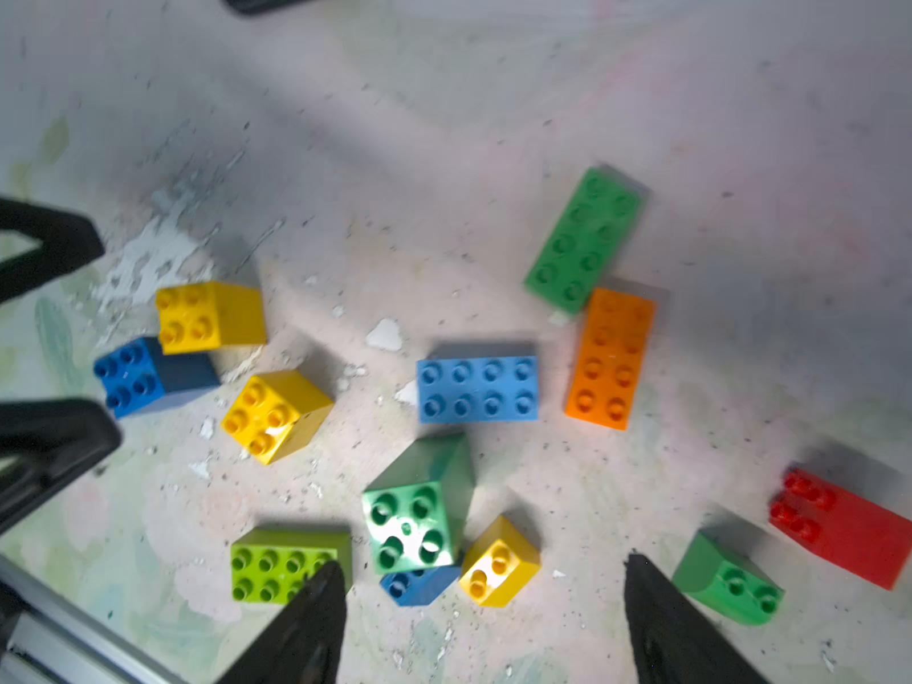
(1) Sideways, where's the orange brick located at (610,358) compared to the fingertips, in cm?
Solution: 6.7 centimetres to the right
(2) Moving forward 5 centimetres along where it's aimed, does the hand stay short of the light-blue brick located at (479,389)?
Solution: yes
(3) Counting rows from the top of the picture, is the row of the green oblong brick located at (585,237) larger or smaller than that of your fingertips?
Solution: smaller
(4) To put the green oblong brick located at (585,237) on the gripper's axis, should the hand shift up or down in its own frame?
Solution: up
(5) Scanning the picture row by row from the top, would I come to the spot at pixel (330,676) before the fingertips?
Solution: no
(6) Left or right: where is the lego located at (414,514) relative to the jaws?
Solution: left
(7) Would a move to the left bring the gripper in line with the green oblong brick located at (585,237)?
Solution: no
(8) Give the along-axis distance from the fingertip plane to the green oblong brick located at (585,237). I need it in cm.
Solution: 13.7 centimetres
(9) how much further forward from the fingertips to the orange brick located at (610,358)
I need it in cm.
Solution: 11.3 centimetres
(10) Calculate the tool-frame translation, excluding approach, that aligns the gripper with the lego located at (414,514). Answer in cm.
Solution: 2.4 centimetres to the left / 2.7 centimetres down
